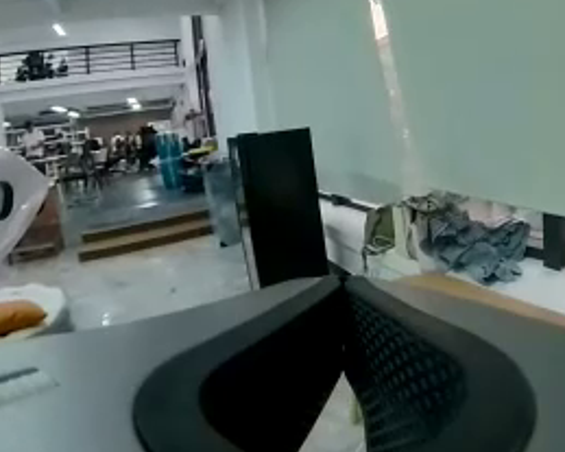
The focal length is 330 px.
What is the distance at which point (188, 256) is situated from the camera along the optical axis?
10.720 feet

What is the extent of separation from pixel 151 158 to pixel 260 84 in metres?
3.959

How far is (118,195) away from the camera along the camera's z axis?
5209 millimetres

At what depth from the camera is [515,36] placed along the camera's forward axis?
2.722 feet

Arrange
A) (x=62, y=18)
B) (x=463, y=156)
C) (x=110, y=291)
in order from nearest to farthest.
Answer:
(x=463, y=156) < (x=110, y=291) < (x=62, y=18)

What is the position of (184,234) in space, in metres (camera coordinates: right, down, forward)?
(-1.107, 0.122, 3.848)

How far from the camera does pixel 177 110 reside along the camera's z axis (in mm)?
6461

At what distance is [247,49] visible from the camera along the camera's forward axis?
115.93 inches

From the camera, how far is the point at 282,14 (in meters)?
2.463

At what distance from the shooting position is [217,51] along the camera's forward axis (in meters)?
4.032

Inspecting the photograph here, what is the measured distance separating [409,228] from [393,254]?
0.210 meters

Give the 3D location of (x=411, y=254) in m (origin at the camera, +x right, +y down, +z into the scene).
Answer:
(0.570, 0.148, 1.452)

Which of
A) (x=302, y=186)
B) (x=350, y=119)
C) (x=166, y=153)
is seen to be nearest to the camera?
(x=302, y=186)

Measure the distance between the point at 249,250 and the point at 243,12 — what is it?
8.054 feet

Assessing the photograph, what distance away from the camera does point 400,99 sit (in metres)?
1.523

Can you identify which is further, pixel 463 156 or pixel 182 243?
pixel 182 243

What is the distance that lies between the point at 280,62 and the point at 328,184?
4.086 feet

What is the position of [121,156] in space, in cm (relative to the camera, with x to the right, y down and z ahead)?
(-320.0, -121.0, 625.9)

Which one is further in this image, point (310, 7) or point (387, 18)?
point (310, 7)

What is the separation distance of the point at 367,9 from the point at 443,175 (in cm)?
102.0

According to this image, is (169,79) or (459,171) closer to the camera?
(459,171)

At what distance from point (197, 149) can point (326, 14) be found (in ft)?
13.945

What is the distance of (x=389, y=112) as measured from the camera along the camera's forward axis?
5.342ft
